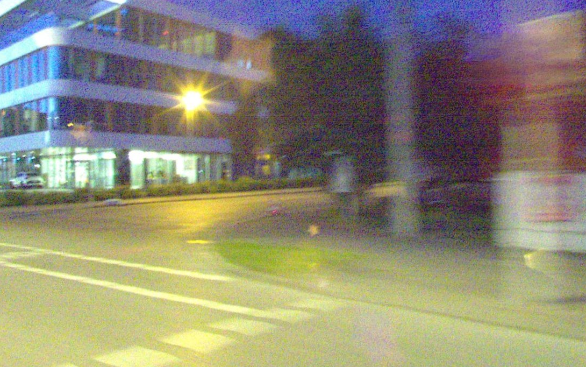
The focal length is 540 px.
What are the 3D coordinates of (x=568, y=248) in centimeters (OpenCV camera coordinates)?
(502, 115, 1034)

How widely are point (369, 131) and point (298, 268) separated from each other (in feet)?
23.2

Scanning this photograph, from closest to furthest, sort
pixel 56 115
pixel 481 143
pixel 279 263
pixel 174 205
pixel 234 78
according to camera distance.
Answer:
pixel 279 263
pixel 481 143
pixel 174 205
pixel 56 115
pixel 234 78

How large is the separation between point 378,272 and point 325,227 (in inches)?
317

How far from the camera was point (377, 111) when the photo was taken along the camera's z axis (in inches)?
635

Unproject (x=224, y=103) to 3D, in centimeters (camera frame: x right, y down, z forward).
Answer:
(-652, -731, 5003)

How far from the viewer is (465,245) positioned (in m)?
12.1

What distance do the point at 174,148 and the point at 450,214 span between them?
31626 mm

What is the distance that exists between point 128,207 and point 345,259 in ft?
71.4

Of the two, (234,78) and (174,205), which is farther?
(234,78)

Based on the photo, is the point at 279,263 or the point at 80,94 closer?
the point at 279,263

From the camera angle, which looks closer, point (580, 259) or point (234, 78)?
point (580, 259)

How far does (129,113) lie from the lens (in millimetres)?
41096

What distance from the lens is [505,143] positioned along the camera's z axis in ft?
52.0

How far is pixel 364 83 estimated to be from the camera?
15.7 m

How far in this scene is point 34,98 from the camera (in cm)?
3742

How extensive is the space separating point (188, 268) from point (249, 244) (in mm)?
3771

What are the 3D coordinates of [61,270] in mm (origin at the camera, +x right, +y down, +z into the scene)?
(-5028, 1833, 11296)

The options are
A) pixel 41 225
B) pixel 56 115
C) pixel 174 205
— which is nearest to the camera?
pixel 41 225

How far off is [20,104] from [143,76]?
951 centimetres

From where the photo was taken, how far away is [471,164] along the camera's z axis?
16265 millimetres

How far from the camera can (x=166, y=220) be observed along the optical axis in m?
23.8

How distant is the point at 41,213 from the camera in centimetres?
2715
